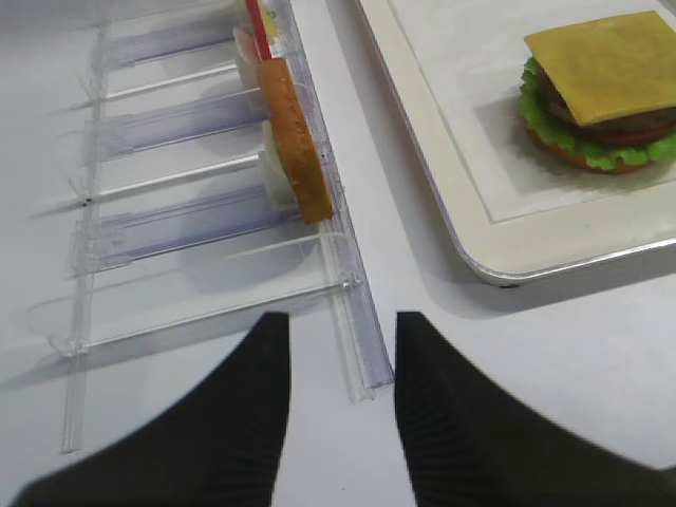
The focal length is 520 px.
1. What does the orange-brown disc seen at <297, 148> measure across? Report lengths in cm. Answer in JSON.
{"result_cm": 2.0}
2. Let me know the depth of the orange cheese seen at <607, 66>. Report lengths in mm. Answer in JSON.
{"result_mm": 319}
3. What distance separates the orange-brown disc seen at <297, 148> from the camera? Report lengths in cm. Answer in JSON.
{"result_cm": 26.5}
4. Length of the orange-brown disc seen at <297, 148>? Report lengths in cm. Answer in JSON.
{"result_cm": 9.6}
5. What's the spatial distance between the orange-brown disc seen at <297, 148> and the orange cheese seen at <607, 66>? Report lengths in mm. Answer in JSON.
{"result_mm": 202}
